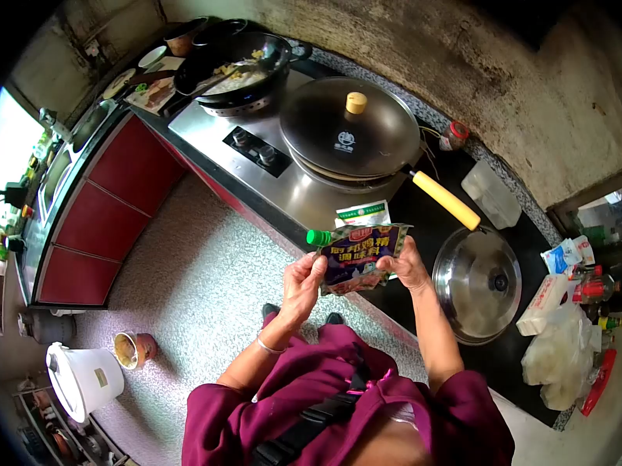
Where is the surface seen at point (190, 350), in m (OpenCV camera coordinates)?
(-0.788, 0.727, 1.235)

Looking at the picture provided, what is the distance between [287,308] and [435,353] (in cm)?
27.2

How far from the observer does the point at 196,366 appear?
122.0cm

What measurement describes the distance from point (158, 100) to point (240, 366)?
3.102ft

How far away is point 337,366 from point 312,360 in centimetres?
5.4

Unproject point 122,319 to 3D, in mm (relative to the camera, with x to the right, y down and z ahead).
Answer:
(-1429, 601, 1269)

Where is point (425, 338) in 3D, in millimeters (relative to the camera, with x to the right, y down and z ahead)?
(204, 189, 362)

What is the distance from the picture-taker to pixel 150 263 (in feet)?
4.36

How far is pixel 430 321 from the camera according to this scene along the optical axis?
35.7 cm

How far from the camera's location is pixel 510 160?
520mm

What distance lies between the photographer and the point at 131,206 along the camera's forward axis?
3.847 feet

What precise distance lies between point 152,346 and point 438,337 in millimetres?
1568

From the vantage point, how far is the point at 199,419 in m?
0.20

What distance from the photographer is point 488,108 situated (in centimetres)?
46.0

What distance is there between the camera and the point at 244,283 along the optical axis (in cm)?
135.6

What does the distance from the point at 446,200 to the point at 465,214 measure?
1.76 inches

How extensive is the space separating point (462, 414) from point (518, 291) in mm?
533

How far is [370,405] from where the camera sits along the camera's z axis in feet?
0.66
